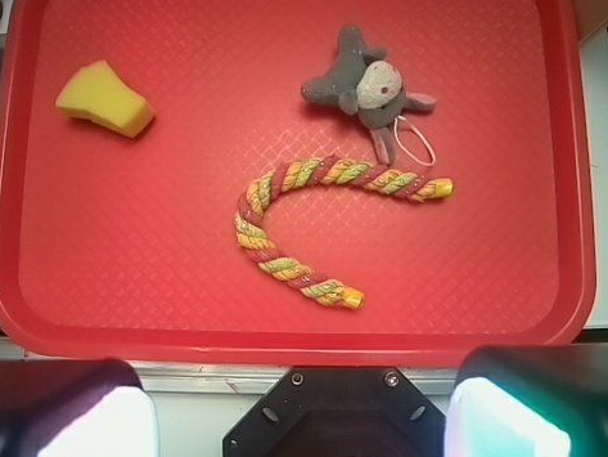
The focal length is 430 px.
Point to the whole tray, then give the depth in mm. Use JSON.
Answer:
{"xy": [291, 312], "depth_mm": 292}

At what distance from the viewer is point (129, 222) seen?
295 millimetres

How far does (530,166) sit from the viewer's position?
30.7 centimetres

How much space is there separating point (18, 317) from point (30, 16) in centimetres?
22.7

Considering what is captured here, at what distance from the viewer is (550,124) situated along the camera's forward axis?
0.31 meters

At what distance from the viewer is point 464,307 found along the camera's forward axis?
0.29 meters

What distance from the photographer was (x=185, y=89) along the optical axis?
306mm

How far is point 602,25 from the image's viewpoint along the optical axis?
30.0 centimetres

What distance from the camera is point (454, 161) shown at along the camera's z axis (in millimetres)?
306

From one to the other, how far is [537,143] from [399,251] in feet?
0.43

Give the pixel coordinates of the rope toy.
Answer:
(252, 224)

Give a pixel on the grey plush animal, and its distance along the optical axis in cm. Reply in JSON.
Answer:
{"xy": [361, 89], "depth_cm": 27.9}

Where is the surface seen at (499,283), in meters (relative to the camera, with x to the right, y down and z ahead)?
(0.136, 0.038, 0.298)

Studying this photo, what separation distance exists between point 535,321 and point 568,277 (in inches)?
1.51

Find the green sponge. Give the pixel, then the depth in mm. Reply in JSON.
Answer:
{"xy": [104, 101], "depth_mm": 282}

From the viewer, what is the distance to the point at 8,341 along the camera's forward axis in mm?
297

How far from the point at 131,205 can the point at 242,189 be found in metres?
0.08

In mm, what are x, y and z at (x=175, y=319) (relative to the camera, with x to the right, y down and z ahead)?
(-89, 63, 290)
